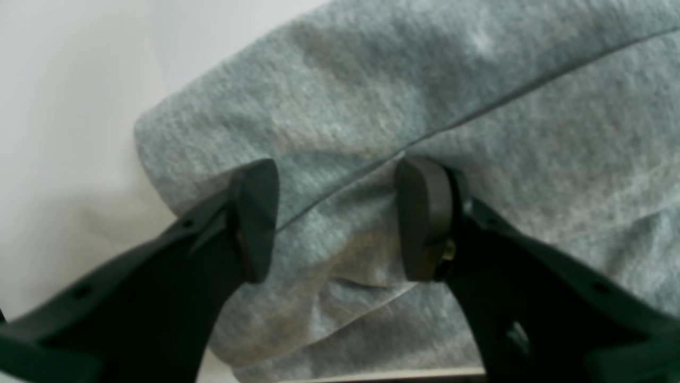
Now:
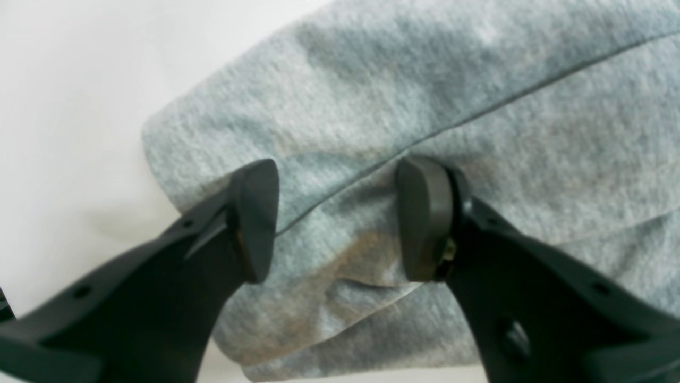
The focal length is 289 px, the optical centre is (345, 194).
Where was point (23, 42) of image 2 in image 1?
out of view
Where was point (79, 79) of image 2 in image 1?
[58, 23]
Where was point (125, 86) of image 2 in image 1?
[106, 32]
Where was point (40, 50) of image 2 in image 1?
out of view
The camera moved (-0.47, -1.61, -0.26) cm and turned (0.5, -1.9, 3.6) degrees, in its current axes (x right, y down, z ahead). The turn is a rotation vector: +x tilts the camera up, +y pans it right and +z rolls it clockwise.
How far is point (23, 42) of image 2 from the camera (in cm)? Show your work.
Same point in image 1: out of view, so can't triangulate
Depth ≈ 16.7 cm
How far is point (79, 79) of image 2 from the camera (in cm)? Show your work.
Same point in image 1: (58, 23)
Lens distortion: too large to triangulate
Depth ≈ 16.1 cm
